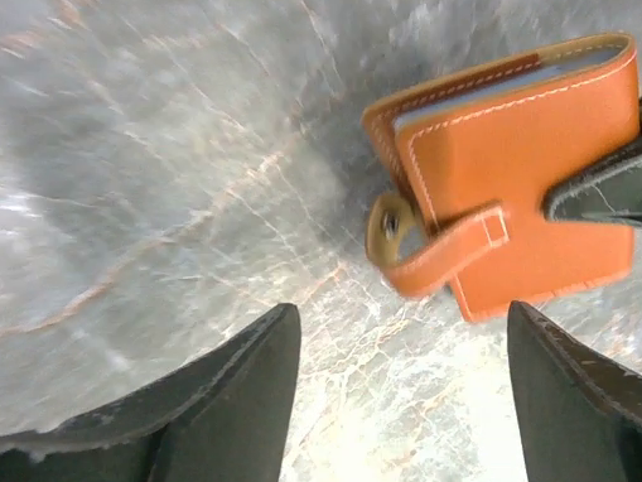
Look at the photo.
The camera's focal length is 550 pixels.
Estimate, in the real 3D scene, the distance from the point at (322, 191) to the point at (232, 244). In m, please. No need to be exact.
0.04 meters
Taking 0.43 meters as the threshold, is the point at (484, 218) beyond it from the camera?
No
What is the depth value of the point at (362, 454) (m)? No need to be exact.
0.23 meters
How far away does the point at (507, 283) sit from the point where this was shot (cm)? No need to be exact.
20 centimeters
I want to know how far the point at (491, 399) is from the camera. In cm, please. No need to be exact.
26 centimeters
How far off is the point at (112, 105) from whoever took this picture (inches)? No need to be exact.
7 inches
